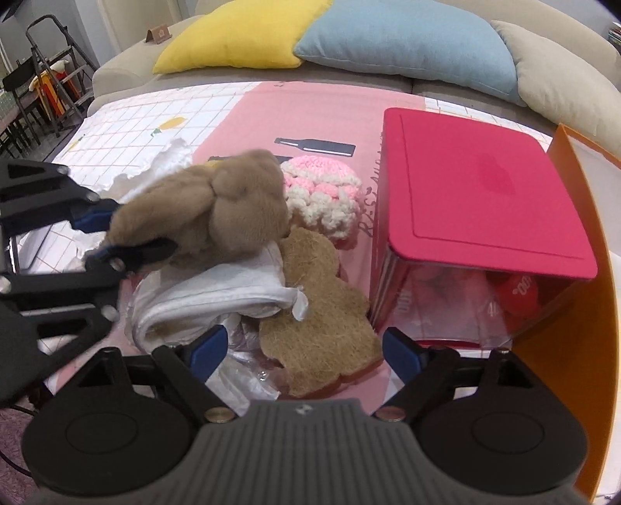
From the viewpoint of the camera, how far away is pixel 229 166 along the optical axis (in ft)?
0.493

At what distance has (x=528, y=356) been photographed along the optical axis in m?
0.155

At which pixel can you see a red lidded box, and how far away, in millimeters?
[477, 202], 116 millimeters

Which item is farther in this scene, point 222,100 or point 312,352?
point 222,100

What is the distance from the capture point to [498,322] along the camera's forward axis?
153 millimetres

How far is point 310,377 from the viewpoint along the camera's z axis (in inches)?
6.33

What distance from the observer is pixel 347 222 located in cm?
22.7

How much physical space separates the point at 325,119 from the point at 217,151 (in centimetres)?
15.0

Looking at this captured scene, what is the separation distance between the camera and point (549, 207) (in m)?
0.111

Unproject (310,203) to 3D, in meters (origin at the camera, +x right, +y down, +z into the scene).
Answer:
(0.004, -0.048, 0.236)

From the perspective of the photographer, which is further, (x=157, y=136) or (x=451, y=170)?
(x=157, y=136)

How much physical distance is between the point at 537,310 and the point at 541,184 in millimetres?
75

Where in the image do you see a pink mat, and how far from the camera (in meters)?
[310, 105], 0.387 meters

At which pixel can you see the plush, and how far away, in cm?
(217, 210), 14.5 cm

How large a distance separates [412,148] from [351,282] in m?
0.122

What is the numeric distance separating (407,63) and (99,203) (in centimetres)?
50.0

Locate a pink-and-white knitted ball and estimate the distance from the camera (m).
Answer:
[321, 190], 0.246 m

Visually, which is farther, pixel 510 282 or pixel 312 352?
pixel 312 352

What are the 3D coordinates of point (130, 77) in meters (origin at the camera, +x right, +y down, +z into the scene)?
(-0.541, -0.571, 0.641)

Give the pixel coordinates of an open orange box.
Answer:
[570, 311]

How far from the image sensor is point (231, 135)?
1.202 ft

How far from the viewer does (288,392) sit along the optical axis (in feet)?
0.523
